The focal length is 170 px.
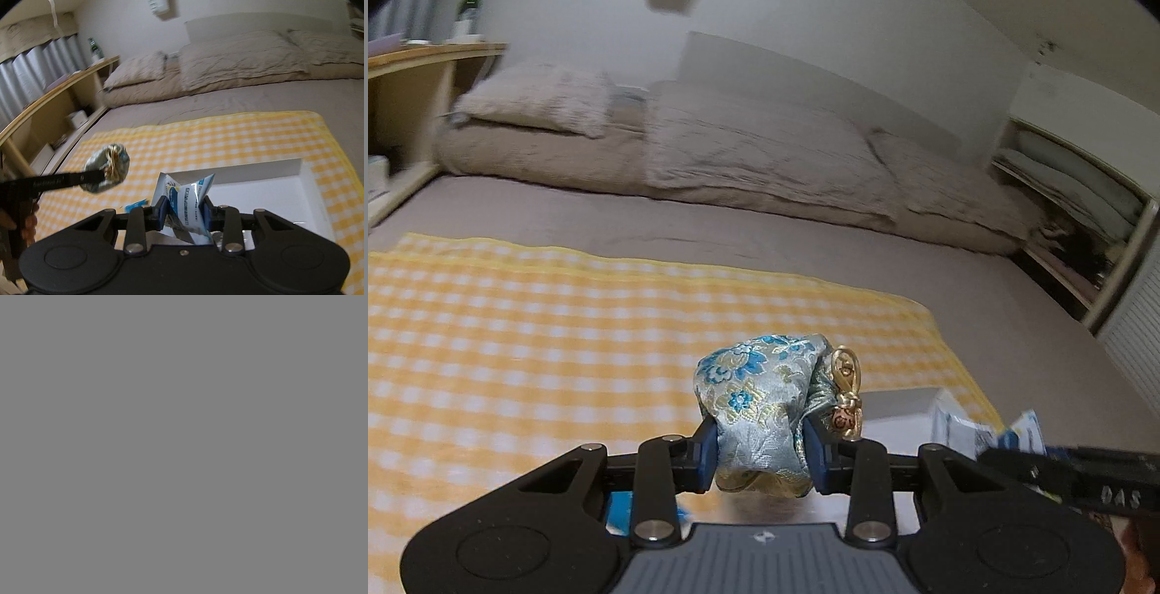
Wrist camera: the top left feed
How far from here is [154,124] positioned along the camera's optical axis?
697mm

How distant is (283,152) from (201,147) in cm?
23.9

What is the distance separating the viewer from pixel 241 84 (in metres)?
0.769

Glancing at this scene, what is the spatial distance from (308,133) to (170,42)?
3.529ft

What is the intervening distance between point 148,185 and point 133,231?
1.268ft

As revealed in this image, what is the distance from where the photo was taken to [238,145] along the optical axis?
46.2cm

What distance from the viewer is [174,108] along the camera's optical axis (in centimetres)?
77.9

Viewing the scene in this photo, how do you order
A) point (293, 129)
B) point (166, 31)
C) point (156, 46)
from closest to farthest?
point (293, 129)
point (166, 31)
point (156, 46)

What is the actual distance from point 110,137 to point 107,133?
0.055 meters

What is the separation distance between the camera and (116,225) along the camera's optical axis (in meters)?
0.083

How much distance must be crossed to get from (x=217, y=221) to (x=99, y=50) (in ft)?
4.803

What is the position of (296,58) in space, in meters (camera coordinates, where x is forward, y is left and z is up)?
(0.647, -0.595, 0.532)

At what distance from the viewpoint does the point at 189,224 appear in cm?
12.0

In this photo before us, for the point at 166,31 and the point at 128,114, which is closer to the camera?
the point at 128,114

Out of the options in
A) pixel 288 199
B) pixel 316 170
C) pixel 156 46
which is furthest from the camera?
pixel 156 46

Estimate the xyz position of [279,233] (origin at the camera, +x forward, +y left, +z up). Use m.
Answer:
(0.060, -0.041, -0.033)

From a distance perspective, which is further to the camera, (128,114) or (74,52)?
(74,52)

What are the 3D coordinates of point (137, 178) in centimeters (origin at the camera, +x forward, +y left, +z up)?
(47.5, 14.1, -6.1)

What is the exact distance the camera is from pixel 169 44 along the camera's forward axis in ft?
3.335

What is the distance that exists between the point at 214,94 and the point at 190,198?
756 mm

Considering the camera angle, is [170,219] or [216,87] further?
[216,87]

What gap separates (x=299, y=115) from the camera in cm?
47.7

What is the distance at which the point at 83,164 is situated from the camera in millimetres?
583
